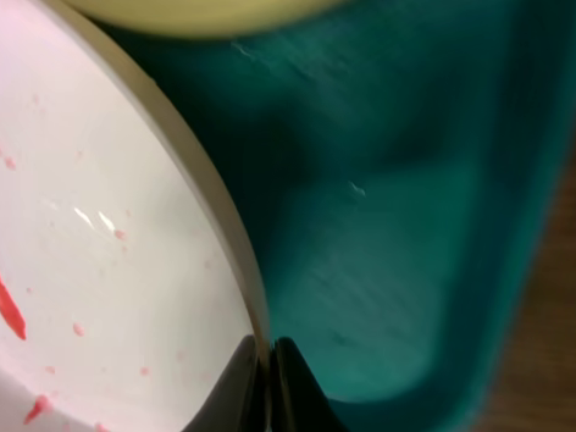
Prompt: Estimate the camera's range to the point at (391,18). Use inches.
Response: Close to 4.1 inches.

Prompt: Say how far the point at (117,310) is from the point at (172,223). Use inches.
Response: It comes to 1.6 inches.

Prompt: What's the depth to the point at (172,223)? Use inches.
Response: Roughly 4.1 inches.

Prompt: What distance separates the point at (245,148) from the point at (354,40)? Use inches.
Response: Around 1.7 inches, point to point.

Prompt: Compute the depth of the point at (348,94) in camera coordinates. Use inches.
Response: About 4.4 inches.

